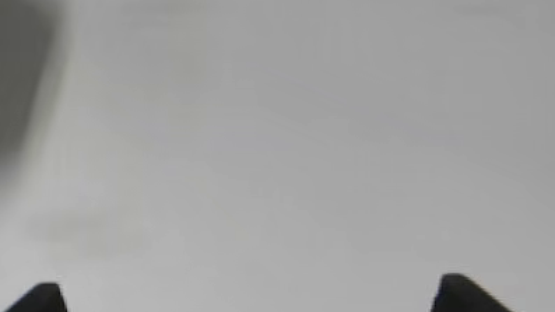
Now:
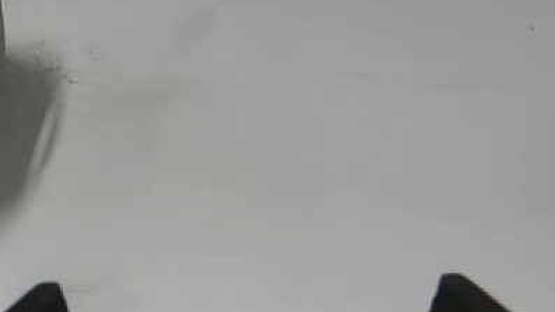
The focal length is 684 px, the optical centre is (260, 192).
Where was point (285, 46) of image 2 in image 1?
out of view
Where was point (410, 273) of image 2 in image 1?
[400, 229]
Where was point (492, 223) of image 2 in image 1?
[490, 178]
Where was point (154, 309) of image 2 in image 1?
[154, 253]
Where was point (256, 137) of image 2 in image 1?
[264, 65]
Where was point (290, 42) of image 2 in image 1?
out of view
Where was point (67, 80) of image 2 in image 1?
out of view
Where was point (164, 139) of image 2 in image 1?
[169, 62]
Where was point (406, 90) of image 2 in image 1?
[427, 13]
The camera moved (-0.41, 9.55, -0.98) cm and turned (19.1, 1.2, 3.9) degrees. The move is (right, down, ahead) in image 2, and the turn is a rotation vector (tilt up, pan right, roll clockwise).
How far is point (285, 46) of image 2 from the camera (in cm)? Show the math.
Match in image 1: out of view, so can't triangulate
Depth by eye ≈ 47.2 cm
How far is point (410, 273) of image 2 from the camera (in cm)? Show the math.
Match in image 1: (400, 229)
Lens distortion: small
Without the rotation = (400, 229) rotated by (-19.1, -1.2, -3.9) degrees = (406, 460)
Shift in y = 460 - 273 = 187 px
Pixels from centre = 460 - 192 = 268 px
Depth = (focal length · move down - pixels from centre · move ahead) / shift = (684 · 9.55 - 268 · (-0.98)) / 187 = (6532.2 - (-262.64)) / 187 = 6794.84 / 187 = 36.3 cm
